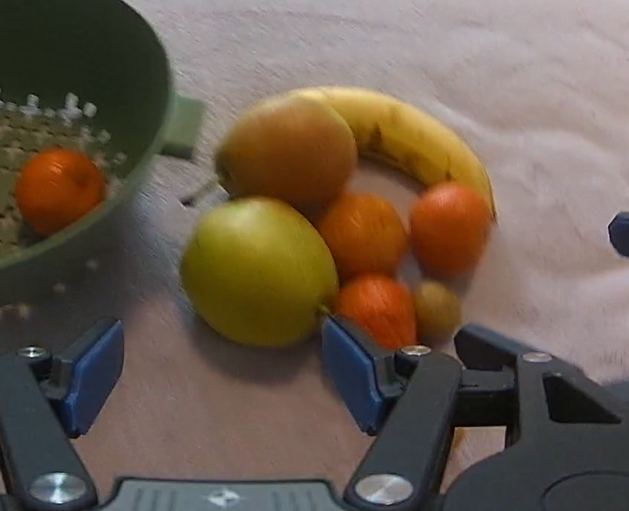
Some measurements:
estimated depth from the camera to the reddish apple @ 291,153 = 25 cm
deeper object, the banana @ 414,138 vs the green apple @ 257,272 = the banana
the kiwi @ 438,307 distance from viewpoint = 26 cm
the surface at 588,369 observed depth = 28 cm
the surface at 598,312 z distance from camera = 30 cm
